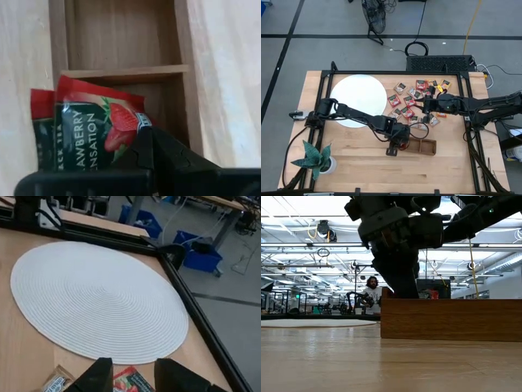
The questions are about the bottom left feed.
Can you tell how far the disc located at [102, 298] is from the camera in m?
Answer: 0.47 m
